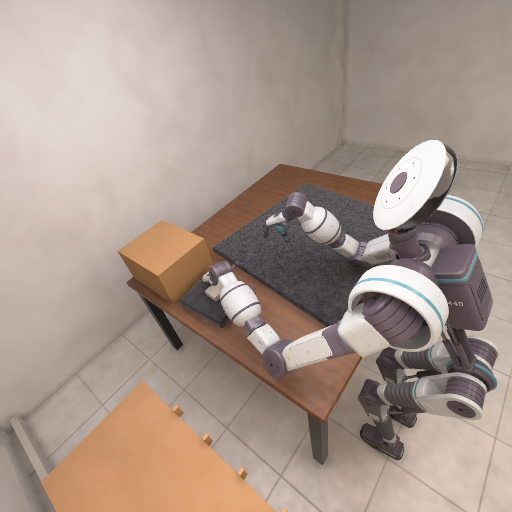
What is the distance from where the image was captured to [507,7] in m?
2.638

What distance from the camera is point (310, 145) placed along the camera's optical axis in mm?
3770

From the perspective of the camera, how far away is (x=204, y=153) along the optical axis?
8.274 ft

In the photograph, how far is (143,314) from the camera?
2.584 metres

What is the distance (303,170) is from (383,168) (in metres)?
1.747

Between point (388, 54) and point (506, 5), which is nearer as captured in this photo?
point (506, 5)

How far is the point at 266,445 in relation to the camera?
1.713 meters

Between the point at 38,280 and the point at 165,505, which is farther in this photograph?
the point at 38,280

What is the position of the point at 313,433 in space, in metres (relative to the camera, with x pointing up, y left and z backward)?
(-0.783, -0.254, -1.334)

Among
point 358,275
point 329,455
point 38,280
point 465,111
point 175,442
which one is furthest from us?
point 465,111

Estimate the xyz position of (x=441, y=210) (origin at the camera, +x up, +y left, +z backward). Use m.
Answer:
(0.136, -0.556, -0.907)

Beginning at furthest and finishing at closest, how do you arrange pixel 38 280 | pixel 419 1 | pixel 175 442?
pixel 419 1 > pixel 38 280 > pixel 175 442

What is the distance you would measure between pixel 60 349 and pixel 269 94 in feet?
9.083

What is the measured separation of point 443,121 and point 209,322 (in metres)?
3.594

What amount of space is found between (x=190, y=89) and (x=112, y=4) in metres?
0.653

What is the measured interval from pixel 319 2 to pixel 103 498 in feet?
13.228

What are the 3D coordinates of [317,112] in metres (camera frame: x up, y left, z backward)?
(1.729, -0.741, -3.646)

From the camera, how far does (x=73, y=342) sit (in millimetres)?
2168

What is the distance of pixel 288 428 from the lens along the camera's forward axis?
175.8cm

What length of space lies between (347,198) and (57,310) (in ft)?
6.758

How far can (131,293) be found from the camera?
2.417 meters

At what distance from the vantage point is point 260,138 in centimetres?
300.3

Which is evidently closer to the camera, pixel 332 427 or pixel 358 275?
pixel 358 275
